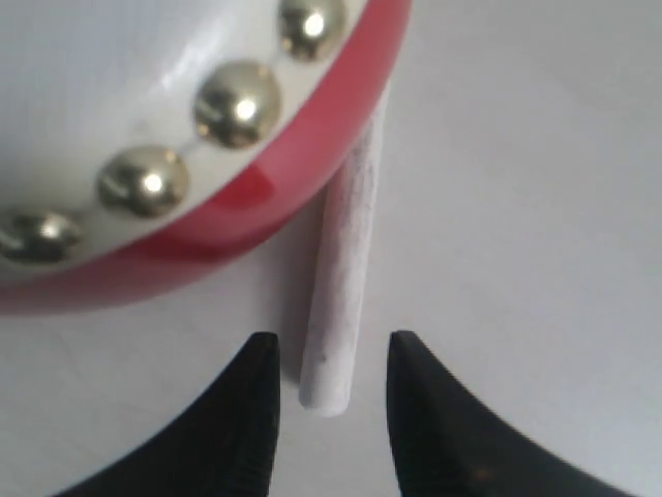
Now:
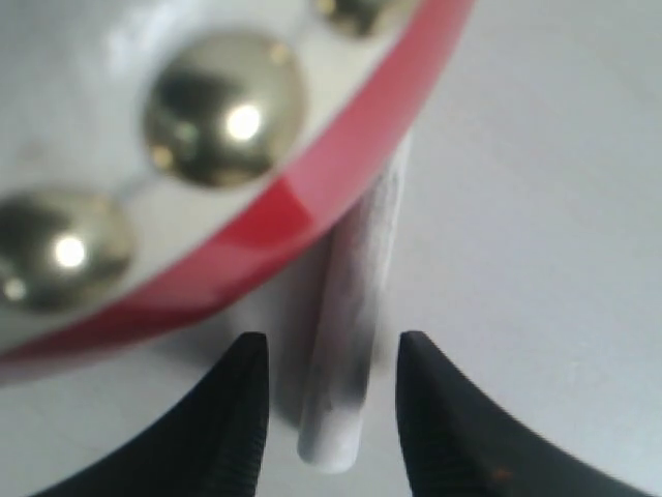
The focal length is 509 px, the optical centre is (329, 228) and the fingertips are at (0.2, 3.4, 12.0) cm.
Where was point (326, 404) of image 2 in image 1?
[321, 356]
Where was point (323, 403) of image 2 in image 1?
[319, 355]
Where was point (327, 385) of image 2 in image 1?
[321, 341]
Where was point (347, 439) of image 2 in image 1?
[340, 385]
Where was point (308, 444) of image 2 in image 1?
[308, 391]
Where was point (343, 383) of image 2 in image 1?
[336, 339]
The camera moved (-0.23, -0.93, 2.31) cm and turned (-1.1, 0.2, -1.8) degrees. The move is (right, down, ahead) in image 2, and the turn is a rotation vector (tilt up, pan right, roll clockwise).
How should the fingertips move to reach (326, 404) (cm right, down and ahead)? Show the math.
Match in image 1: (321, 356)
Lens distortion: small
Corrected for the turn = (321, 356) rotated by (1.1, -0.2, 1.8) degrees = (315, 345)
Parallax in y = 345 - 404 = -59 px
Pixels from centre = 345 - 228 = 117 px
Depth = (focal length * move down - pixels from centre * move ahead) / parallax = (509 * (-0.93) - 117 * 2.31) / (-59) = (-473.37 - 270.27) / (-59) = -743.64 / (-59) = 12.6 cm
Right of the camera = (x - centre x) * depth / focal length = (326 - 329) * 12.6 / 509 = -0.1 cm
Down from the camera = (y - centre y) * depth / focal length = (404 - 228) * 12.6 / 509 = 4.4 cm
Offset = (right, down, depth) - fingertips = (-0.1, 4.4, 12.6) - (0.2, 3.4, 12.0) = (-0.3, 1.0, 0.6) cm
Would closing now pinch that exact spot? maybe
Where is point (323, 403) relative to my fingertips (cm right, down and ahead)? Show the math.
Match in image 1: (319, 355)
Lens distortion: small
Corrected for the turn = (319, 355) rotated by (1.1, -0.2, 1.8) degrees = (313, 344)
Parallax in y = 344 - 403 = -59 px
Pixels from centre = 344 - 228 = 116 px
Depth = (focal length * move down - pixels from centre * move ahead) / parallax = (509 * (-0.93) - 116 * 2.31) / (-59) = (-473.37 - 267.96) / (-59) = -741.33 / (-59) = 12.6 cm
Right of the camera = (x - centre x) * depth / focal length = (323 - 329) * 12.6 / 509 = -0.1 cm
Down from the camera = (y - centre y) * depth / focal length = (403 - 228) * 12.6 / 509 = 4.3 cm
Offset = (right, down, depth) - fingertips = (-0.1, 4.3, 12.6) - (0.2, 3.4, 12.0) = (-0.3, 0.9, 0.6) cm
Would closing now pinch that exact spot? maybe
